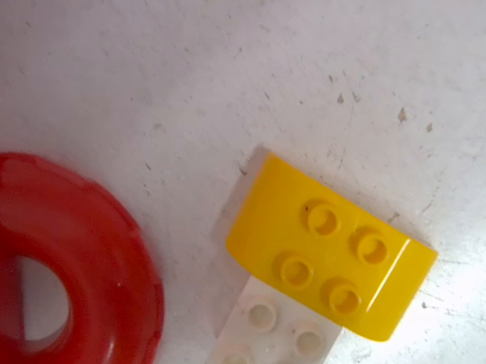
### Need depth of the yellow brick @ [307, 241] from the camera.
12.8 cm

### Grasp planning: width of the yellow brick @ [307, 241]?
3.2 cm

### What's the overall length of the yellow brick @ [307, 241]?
5.8 cm

